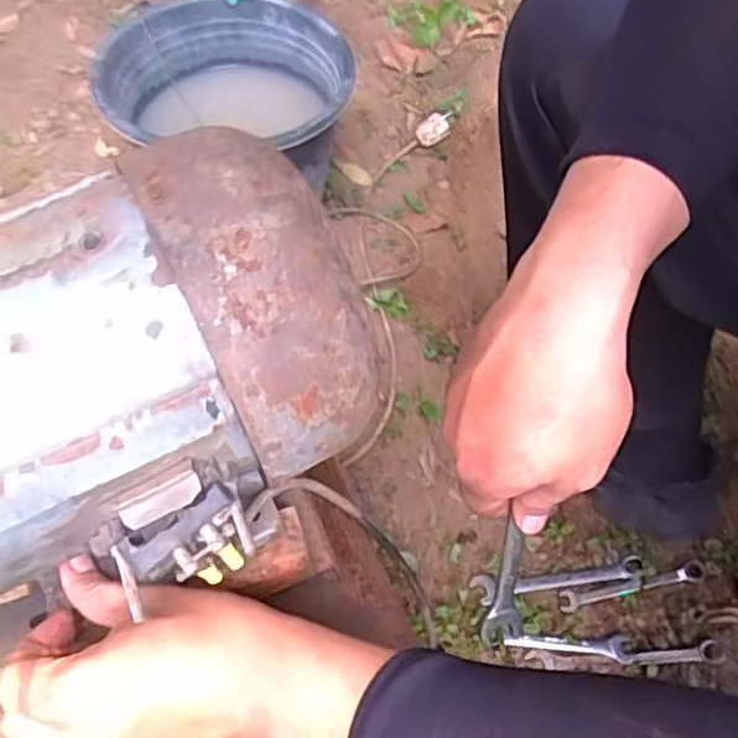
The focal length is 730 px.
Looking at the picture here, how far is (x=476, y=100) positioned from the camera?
1055mm

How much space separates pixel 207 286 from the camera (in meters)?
0.29

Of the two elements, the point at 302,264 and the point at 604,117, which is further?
the point at 604,117

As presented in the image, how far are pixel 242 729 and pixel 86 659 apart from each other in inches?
2.82

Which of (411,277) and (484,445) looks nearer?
(484,445)

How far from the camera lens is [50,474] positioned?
0.28 metres

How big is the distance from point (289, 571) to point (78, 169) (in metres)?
0.80

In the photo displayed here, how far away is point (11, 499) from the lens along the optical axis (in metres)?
0.28

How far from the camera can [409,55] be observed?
43.62 inches

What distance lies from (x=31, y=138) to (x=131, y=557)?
89.4 centimetres

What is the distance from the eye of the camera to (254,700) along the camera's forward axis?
307 mm

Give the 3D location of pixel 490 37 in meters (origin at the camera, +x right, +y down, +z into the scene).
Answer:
(0.185, -0.503, 1.124)

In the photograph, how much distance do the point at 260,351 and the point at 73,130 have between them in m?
0.88

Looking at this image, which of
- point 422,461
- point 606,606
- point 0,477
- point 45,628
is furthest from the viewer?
point 422,461

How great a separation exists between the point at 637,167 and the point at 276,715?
273 mm

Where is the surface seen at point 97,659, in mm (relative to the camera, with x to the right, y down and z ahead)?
(-113, 121, 304)

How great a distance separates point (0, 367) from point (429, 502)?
21.87 inches

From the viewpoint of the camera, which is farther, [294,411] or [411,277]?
[411,277]

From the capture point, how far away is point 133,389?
0.29 m

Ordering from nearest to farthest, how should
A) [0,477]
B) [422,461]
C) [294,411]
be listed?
[0,477] → [294,411] → [422,461]

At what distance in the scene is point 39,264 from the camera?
293 mm

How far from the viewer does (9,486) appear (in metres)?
0.28

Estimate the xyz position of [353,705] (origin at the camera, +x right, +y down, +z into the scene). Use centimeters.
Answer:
(-0.6, 13.3, 28.9)
